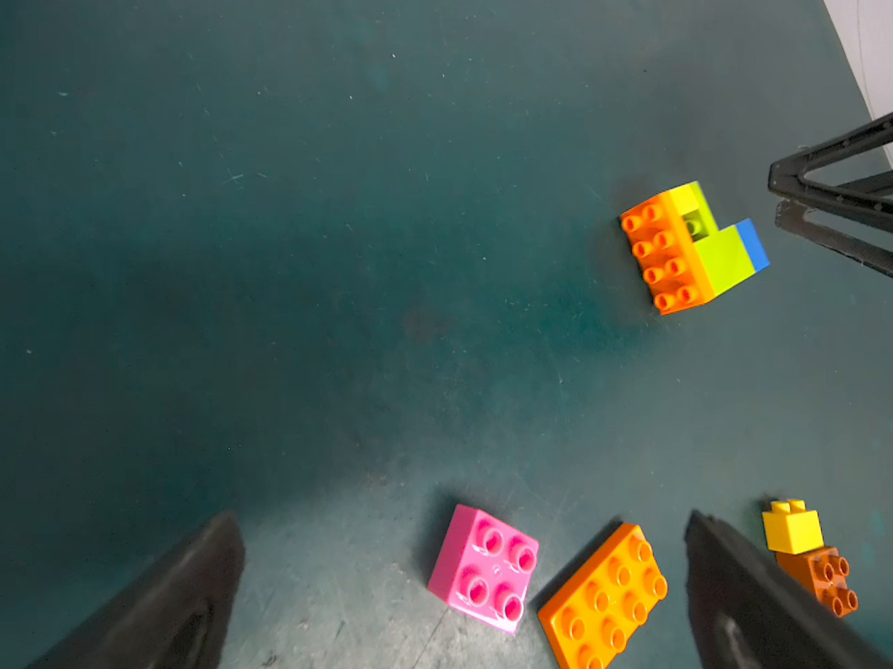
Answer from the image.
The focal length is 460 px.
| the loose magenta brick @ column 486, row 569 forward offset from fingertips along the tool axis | 45 mm. |
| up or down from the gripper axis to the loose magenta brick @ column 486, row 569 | Down. |
